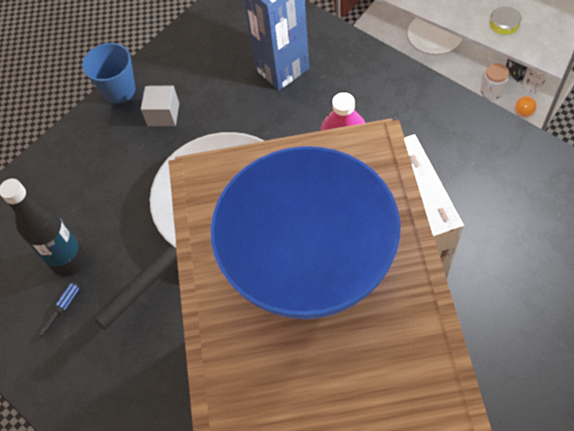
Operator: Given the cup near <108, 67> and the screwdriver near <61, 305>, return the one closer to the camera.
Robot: the screwdriver
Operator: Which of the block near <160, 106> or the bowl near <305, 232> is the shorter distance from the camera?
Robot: the bowl
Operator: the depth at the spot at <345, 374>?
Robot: 59.3 cm
